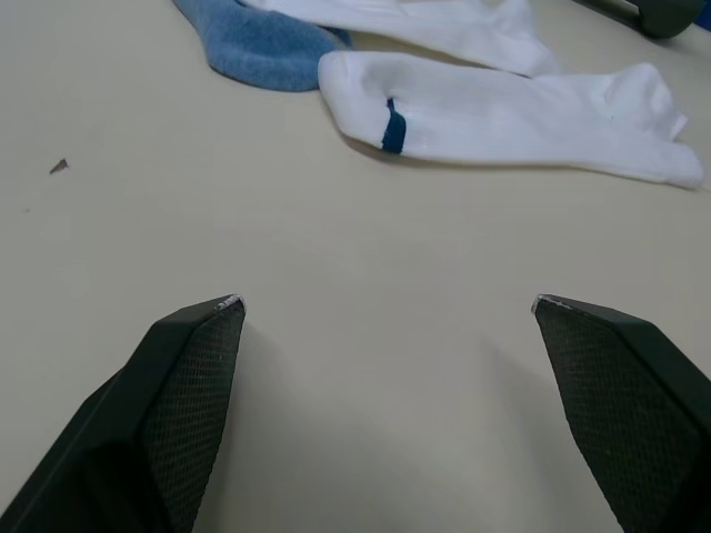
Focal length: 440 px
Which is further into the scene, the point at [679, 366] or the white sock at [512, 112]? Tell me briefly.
Farther: the white sock at [512, 112]
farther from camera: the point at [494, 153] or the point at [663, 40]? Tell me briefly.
It would be the point at [663, 40].
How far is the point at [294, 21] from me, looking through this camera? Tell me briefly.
Depth: 7.6in.
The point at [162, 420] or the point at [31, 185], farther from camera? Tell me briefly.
My answer is the point at [31, 185].
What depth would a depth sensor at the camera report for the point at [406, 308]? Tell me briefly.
That's 4.8in.
